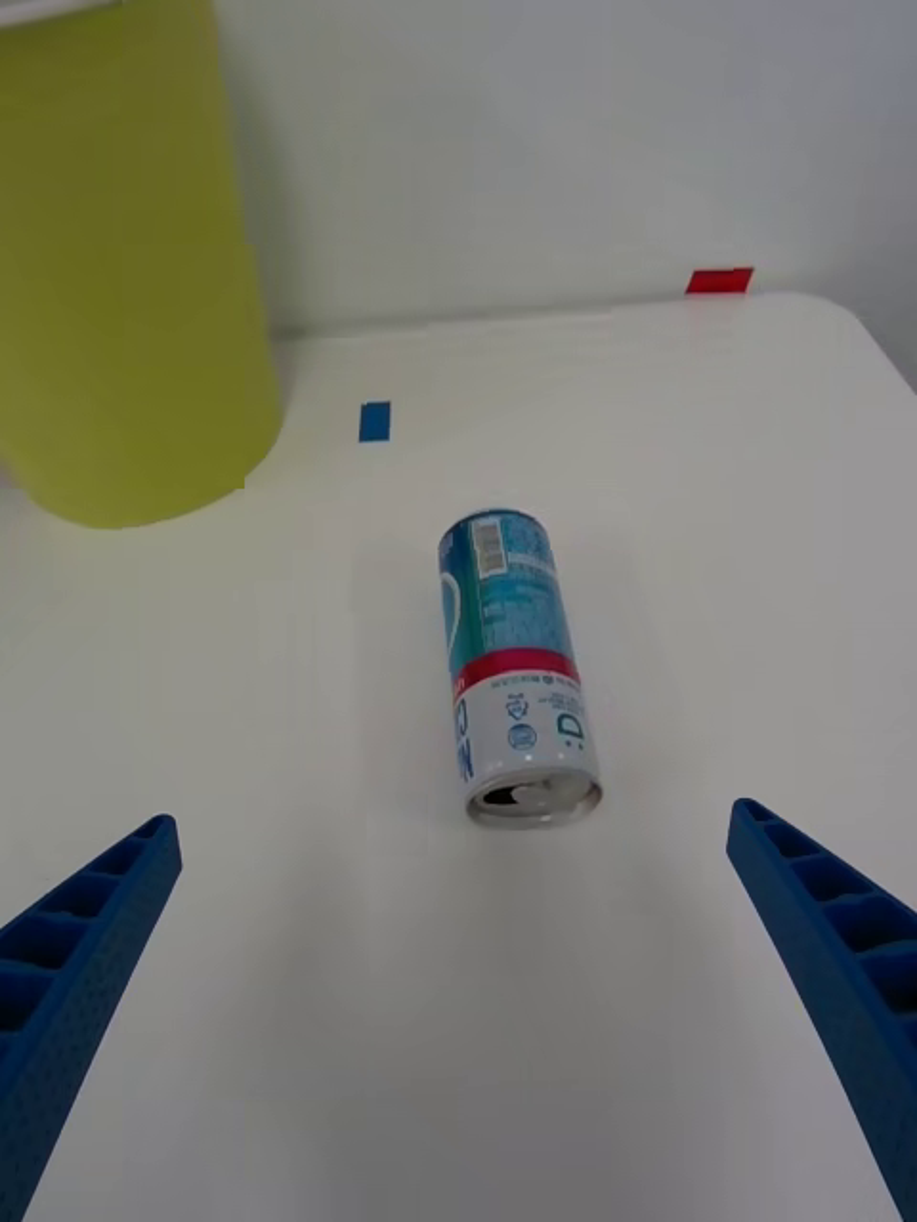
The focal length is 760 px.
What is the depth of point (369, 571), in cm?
38.4
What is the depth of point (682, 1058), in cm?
24.7
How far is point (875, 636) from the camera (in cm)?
34.6
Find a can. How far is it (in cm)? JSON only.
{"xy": [524, 736], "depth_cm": 26.7}
